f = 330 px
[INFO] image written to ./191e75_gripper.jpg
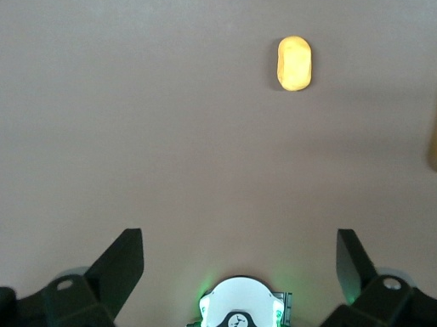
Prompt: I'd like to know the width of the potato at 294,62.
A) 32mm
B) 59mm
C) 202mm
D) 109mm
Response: B) 59mm

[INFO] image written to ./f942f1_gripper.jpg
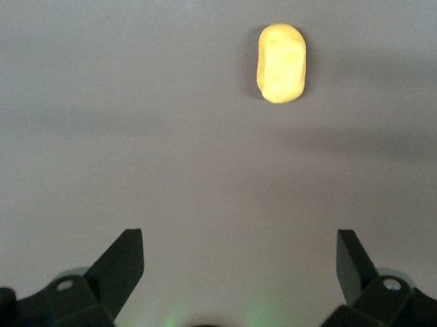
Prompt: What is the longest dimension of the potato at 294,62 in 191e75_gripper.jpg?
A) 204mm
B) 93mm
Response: B) 93mm

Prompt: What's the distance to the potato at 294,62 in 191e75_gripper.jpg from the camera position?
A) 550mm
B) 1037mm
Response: A) 550mm

